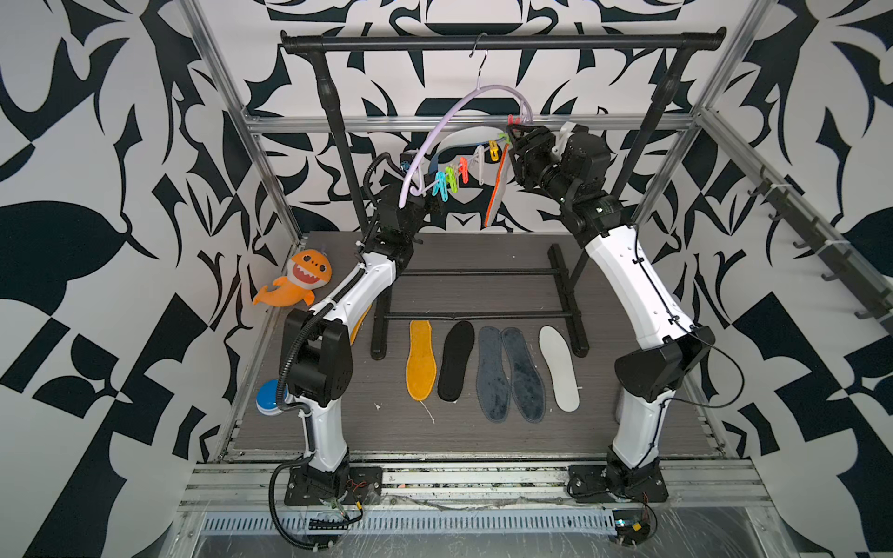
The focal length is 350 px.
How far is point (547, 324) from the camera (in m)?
1.008
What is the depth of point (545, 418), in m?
0.851
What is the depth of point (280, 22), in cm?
77.9
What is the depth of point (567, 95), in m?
0.905
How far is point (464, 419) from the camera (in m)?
0.852
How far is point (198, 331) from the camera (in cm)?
80.2
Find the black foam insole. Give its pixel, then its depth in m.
(460, 341), 0.979 m
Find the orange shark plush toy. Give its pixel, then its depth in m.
(308, 269), 1.024 m
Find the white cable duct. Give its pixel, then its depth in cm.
(555, 521), 71.9 cm
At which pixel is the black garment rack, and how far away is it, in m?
(682, 41), 0.534 m
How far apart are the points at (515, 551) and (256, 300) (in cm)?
88.1
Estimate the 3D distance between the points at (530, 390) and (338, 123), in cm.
73.7
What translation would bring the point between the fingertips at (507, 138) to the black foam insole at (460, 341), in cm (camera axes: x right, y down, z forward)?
-8.5, 46.0, 27.2
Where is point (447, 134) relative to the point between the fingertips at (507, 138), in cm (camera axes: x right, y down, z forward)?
-12.0, -3.9, 7.7
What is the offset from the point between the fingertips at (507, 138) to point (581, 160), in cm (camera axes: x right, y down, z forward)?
8.4, 9.9, -17.2
